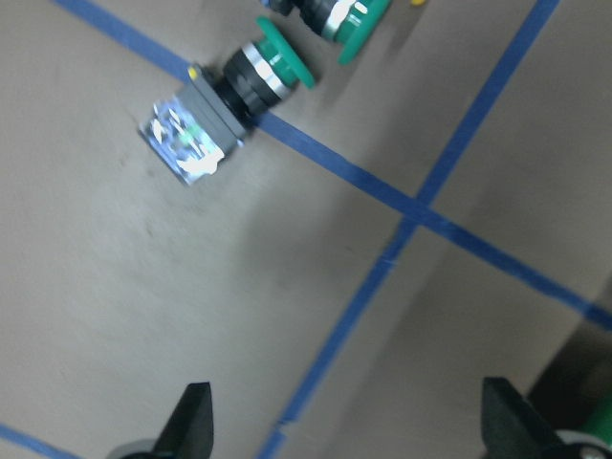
<question>The green button at (258, 77) on the left side of the tool? (yes/no)</question>
<answer>Yes</answer>
<question>How far past the fingertips, in the pointing direction, is the green button at (258, 77)? Use m. Digits only.</question>
<answer>0.065</answer>
<question>how far up or down should you move the gripper, in its own frame, to line up on the green button at (258, 77)? Use m. Digits only. Use signs: + is down.</question>
<answer>-0.124</answer>
